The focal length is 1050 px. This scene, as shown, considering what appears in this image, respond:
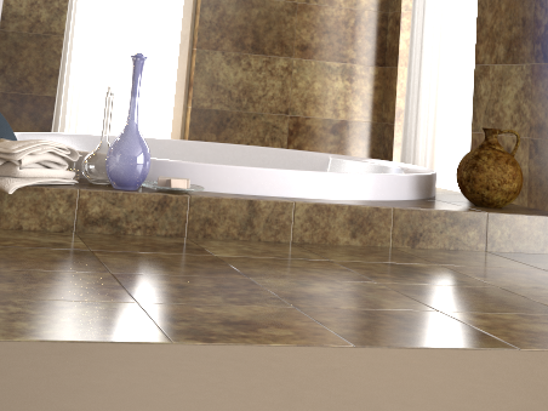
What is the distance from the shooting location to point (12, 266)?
251cm

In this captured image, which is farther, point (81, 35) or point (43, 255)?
point (81, 35)

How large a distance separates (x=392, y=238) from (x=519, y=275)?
0.51 m

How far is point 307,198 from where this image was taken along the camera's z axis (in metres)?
3.51

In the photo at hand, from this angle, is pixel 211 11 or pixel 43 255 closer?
pixel 43 255

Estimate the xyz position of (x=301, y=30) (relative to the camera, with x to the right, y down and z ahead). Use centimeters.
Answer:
(18, -109, 666)

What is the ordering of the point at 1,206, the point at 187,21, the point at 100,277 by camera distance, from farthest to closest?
the point at 187,21, the point at 1,206, the point at 100,277

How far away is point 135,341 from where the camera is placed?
189 cm

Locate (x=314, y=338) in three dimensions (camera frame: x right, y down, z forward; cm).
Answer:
(7, 23, 204)

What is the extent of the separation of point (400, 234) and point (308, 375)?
1751mm

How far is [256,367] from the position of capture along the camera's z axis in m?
1.79

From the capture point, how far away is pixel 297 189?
3499mm

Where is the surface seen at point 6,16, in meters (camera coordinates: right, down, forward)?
(-1.58, -1.08, 6.10)

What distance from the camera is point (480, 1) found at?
5654mm

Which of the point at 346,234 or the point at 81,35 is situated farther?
the point at 81,35

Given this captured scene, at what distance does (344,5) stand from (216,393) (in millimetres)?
5354

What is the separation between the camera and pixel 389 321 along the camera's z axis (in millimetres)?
2258

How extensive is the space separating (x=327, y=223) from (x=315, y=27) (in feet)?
11.4

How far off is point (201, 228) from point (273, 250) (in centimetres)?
25

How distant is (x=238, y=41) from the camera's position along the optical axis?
6.54 metres

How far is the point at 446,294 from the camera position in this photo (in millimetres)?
2666

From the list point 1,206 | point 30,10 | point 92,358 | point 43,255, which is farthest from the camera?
point 30,10

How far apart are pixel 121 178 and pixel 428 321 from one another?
1.24 m
